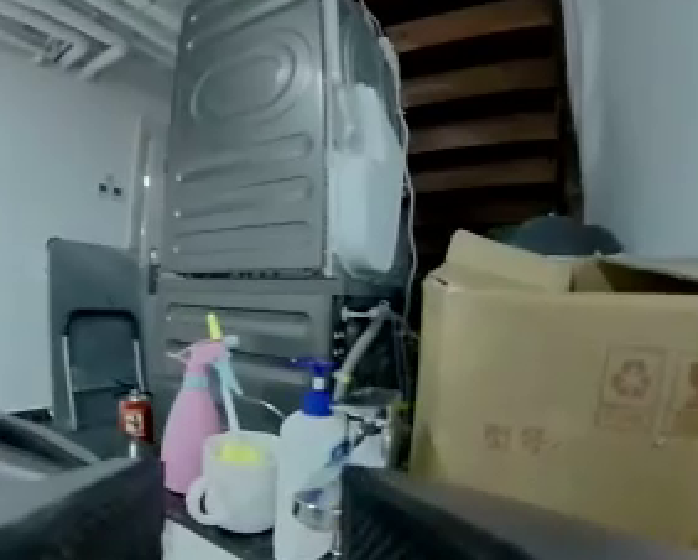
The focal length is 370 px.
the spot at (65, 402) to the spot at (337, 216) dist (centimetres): 191.3
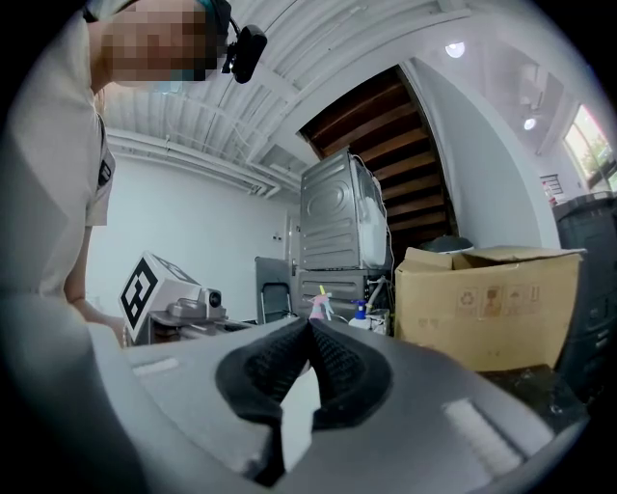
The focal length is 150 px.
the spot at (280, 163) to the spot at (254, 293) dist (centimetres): 218.3
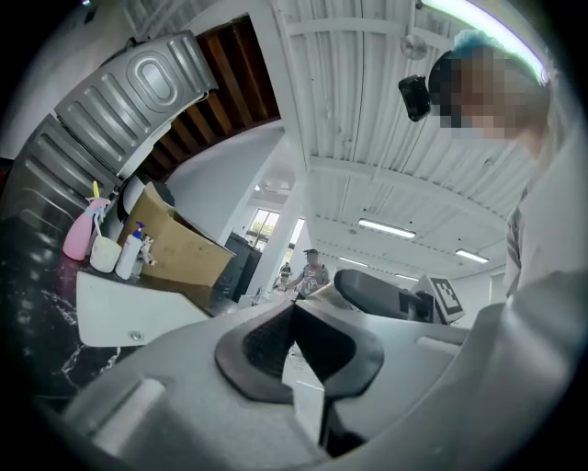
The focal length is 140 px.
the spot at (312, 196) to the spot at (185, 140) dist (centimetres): 250.9
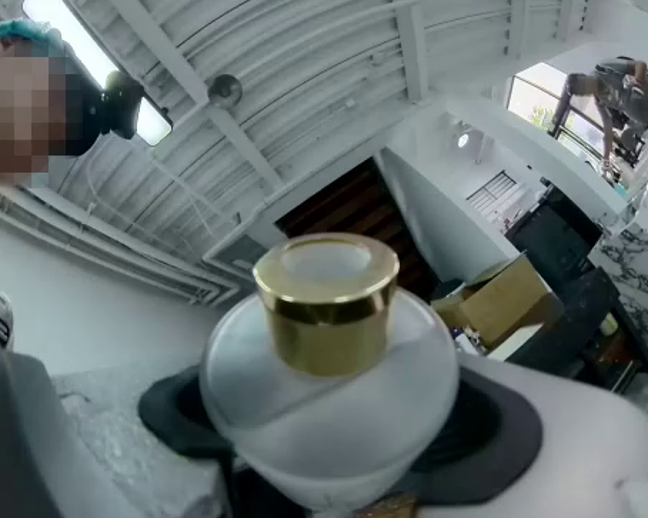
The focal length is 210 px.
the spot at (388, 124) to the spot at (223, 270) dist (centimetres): 237.7
